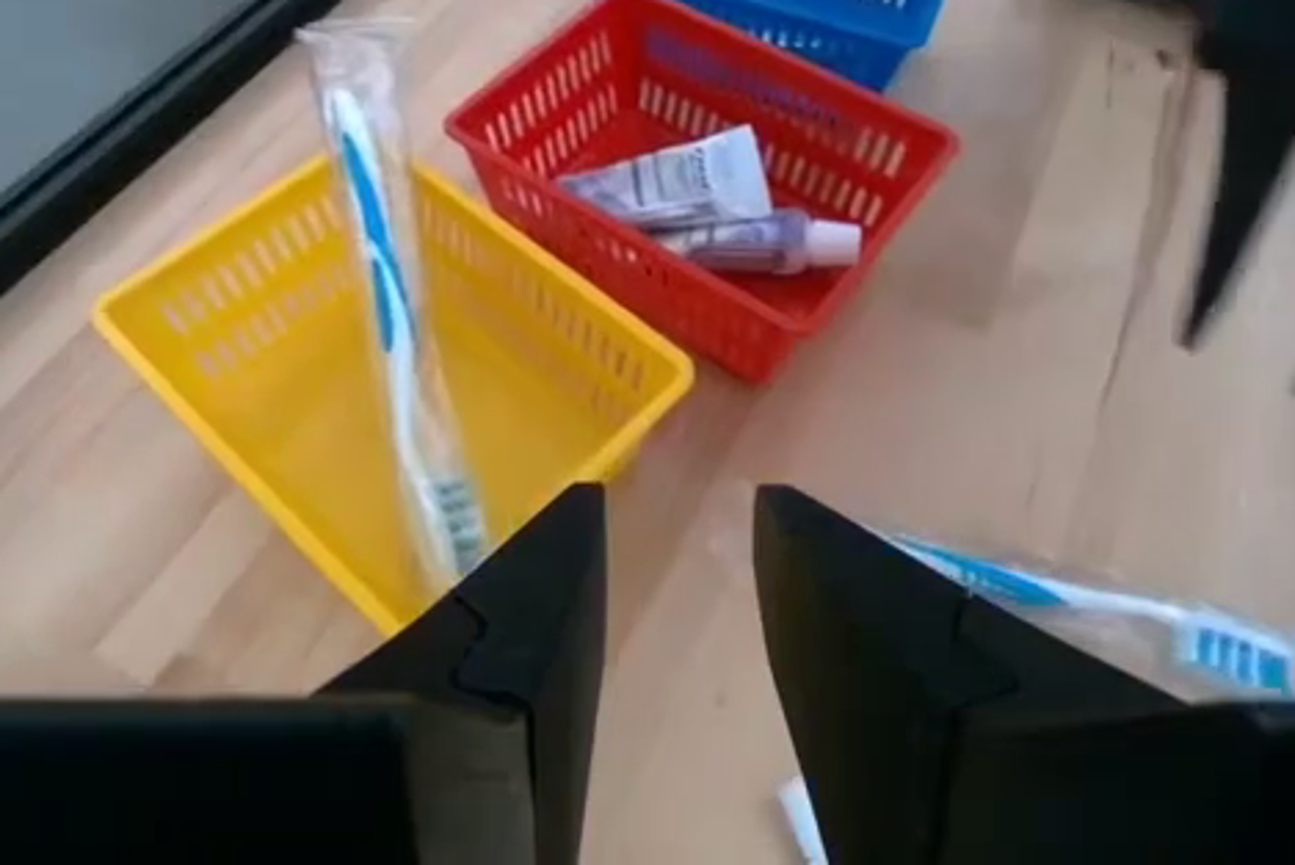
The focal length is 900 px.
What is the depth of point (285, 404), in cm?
31.3
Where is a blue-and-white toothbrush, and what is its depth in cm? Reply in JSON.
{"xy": [1249, 656], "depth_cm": 26.1}
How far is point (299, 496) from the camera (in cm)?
29.5
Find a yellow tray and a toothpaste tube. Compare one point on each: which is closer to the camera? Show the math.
Yellow tray: at (238, 324), depth ~ 30.6 cm
Toothpaste tube: at (697, 183), depth ~ 33.7 cm
Compare the depths: 30.6 < 33.7
Closer to the camera: yellow tray
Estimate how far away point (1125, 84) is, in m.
0.419
